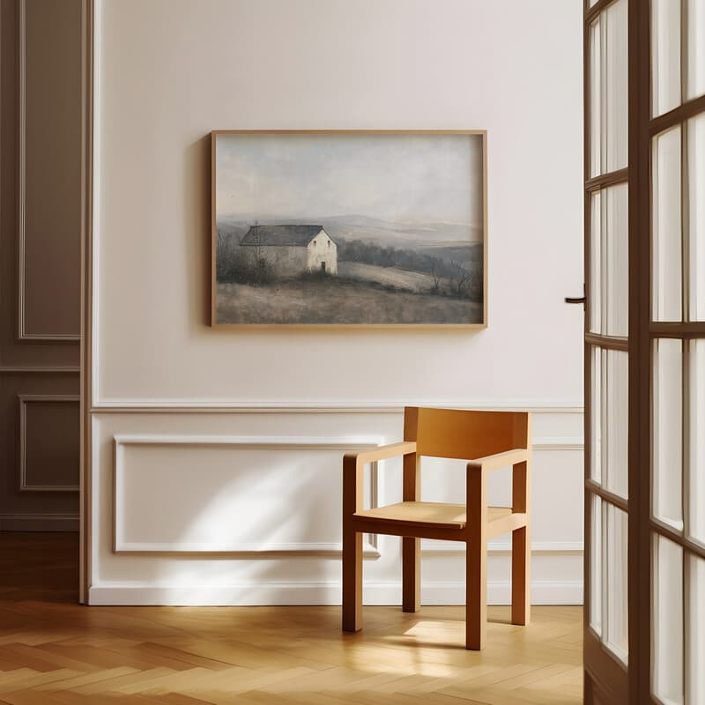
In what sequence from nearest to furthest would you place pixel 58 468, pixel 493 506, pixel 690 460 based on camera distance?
pixel 690 460 < pixel 493 506 < pixel 58 468

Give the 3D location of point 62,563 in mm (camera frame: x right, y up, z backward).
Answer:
(-1317, -957, -4320)

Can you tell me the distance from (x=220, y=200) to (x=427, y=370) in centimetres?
103

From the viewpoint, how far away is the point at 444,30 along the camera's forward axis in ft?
12.0

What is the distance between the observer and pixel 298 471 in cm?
366

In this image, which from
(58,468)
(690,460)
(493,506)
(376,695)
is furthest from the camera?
(58,468)

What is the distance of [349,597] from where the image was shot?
3.26 metres

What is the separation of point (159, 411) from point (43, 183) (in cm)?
213

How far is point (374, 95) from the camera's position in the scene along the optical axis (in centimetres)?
365

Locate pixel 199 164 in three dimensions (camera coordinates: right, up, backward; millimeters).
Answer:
(-589, 724, -3666)

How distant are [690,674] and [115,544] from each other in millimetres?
2463

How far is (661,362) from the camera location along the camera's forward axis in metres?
1.83

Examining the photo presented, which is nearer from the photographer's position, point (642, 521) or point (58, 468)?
point (642, 521)

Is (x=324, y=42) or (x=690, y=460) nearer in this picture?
(x=690, y=460)

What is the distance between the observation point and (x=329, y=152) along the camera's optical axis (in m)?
3.65

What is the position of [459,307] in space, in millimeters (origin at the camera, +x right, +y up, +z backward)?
(412, 174, -3660)

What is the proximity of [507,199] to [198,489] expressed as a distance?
5.35 feet

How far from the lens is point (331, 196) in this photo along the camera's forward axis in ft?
12.0

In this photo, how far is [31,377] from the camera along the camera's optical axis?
518cm

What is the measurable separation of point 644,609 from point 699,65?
1.03m

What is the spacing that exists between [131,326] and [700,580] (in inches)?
99.3

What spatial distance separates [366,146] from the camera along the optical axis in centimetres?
365

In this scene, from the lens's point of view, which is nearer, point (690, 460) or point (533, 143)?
point (690, 460)
